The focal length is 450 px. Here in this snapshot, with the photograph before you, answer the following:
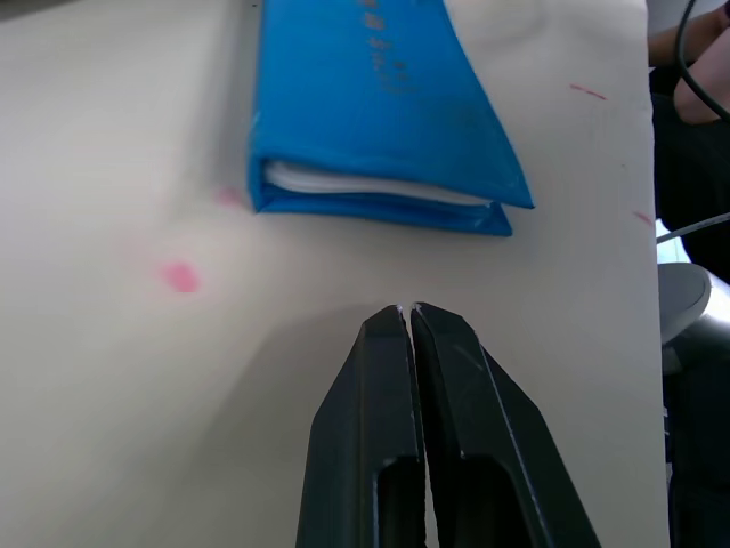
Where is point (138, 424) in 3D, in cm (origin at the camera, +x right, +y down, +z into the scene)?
(-4.3, 2.9, 8.5)

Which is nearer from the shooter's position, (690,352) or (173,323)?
(173,323)

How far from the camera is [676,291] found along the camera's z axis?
32.6 cm

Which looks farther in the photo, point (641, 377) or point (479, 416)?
point (641, 377)

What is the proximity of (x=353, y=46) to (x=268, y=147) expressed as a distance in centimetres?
6.8

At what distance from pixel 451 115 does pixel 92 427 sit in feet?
0.41

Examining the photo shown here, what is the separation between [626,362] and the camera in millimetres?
123

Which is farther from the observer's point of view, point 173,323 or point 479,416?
point 173,323

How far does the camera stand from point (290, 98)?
0.403ft

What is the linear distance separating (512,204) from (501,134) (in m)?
0.03

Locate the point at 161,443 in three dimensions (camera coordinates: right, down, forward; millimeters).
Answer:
(-38, 32, 84)

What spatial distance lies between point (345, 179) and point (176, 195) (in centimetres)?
4.5

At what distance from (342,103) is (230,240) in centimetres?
5.0

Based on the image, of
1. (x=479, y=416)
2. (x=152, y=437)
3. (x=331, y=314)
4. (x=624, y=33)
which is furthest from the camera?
(x=624, y=33)

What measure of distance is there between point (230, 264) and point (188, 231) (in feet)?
0.05

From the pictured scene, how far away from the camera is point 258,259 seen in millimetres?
114

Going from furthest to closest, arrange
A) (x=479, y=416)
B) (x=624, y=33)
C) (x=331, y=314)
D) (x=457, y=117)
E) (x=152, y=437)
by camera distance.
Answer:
(x=624, y=33)
(x=457, y=117)
(x=331, y=314)
(x=152, y=437)
(x=479, y=416)

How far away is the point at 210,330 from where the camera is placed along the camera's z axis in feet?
0.33

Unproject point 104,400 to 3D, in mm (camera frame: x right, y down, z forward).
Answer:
(-51, 25, 86)

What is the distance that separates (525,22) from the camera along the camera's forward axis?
0.27m

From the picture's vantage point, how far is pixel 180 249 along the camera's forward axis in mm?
110

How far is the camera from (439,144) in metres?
0.13

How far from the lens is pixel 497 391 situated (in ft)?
0.22
